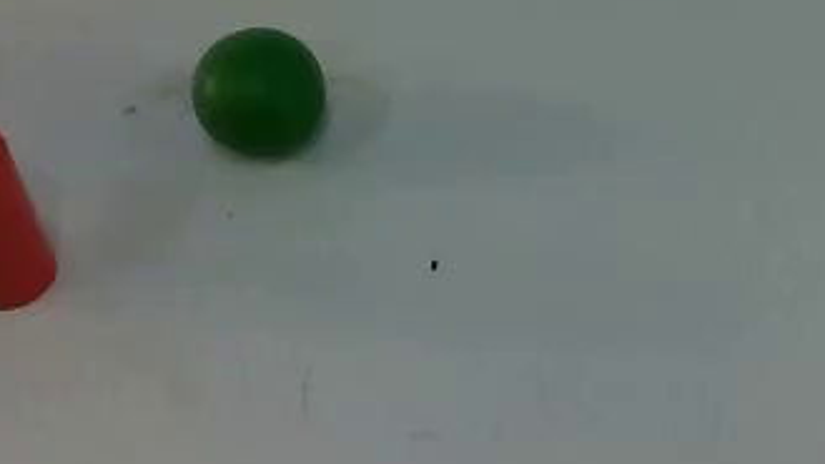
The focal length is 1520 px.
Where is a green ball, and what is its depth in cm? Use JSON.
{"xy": [254, 84], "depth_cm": 50.0}
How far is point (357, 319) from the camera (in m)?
0.479
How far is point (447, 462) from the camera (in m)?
0.445
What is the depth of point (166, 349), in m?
0.474
